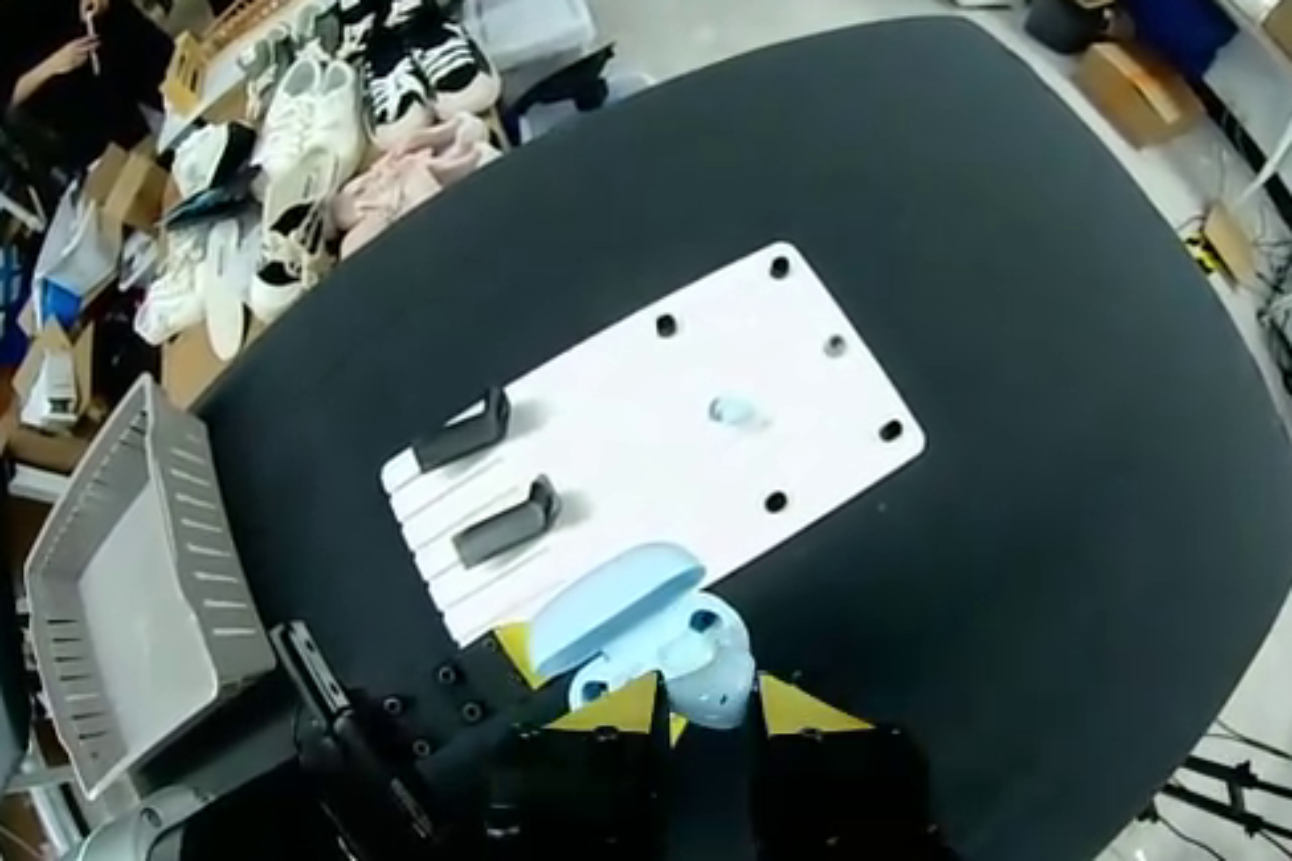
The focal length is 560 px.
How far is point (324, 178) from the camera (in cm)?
55.8
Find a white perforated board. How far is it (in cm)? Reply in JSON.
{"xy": [612, 422], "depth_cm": 31.5}
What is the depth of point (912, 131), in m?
0.372
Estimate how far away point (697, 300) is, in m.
0.329
